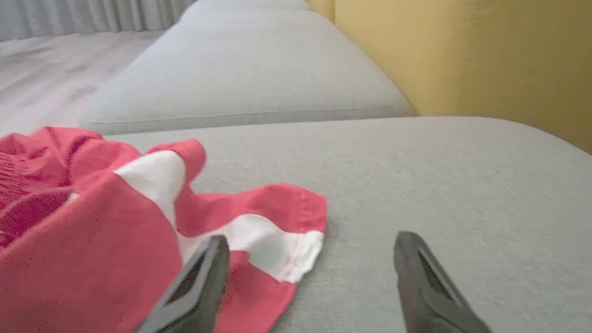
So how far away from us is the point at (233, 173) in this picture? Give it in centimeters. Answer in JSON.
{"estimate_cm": 35.5}
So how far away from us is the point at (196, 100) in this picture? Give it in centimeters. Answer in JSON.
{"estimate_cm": 67.5}
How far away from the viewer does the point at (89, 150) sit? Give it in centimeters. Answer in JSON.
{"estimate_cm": 28.6}
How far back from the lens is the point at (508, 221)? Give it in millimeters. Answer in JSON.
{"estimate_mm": 291}
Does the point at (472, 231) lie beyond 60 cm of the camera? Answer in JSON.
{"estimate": false}
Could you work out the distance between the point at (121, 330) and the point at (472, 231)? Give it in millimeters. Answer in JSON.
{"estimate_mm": 226}
